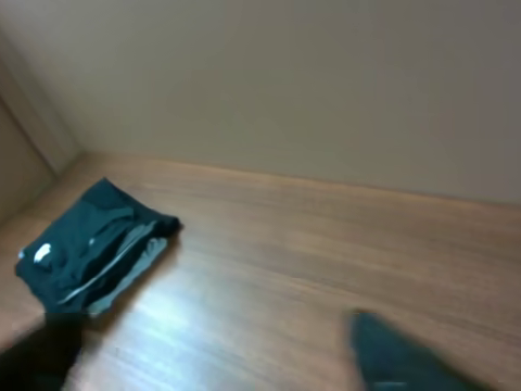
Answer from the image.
**Question:** Does the dark garment @ [84, 254] have a width larger than 0.1 metres?
A) Yes
B) No
**Answer:** A

**Question:** Could you estimate how far the dark garment @ [84, 254] is from the camera?
A) 0.642 metres
B) 0.230 metres
C) 0.384 metres
D) 0.138 metres
**Answer:** A

